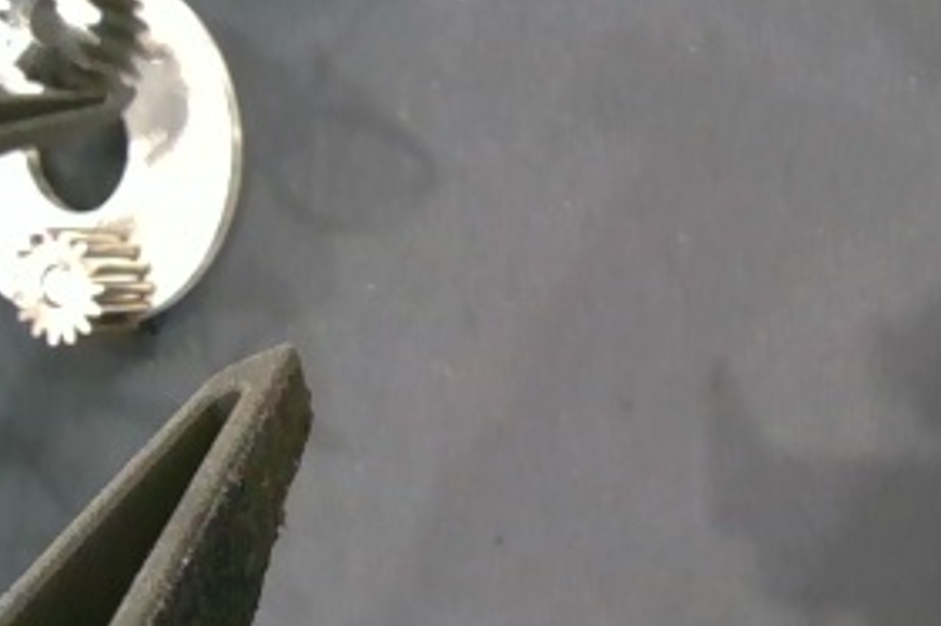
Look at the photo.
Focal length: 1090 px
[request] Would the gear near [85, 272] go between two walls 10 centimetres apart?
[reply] Yes.
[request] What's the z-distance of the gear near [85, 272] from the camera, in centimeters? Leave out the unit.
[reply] 38.7
